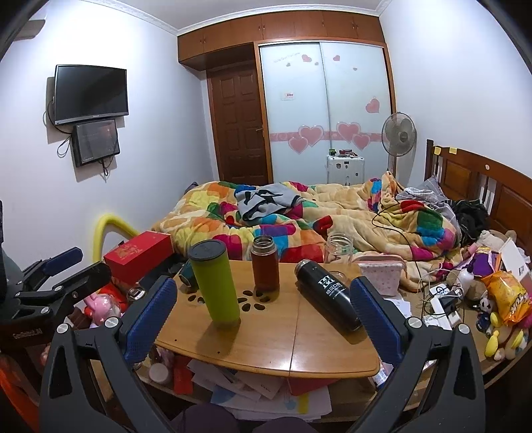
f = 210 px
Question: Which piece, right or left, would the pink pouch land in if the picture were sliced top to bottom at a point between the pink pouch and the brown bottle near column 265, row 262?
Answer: Right.

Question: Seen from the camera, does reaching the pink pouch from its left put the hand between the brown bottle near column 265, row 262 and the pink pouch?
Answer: Yes.

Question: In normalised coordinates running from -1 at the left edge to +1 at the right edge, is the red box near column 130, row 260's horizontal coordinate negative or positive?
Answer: Negative.

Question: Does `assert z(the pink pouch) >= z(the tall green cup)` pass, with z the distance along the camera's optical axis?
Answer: Yes.

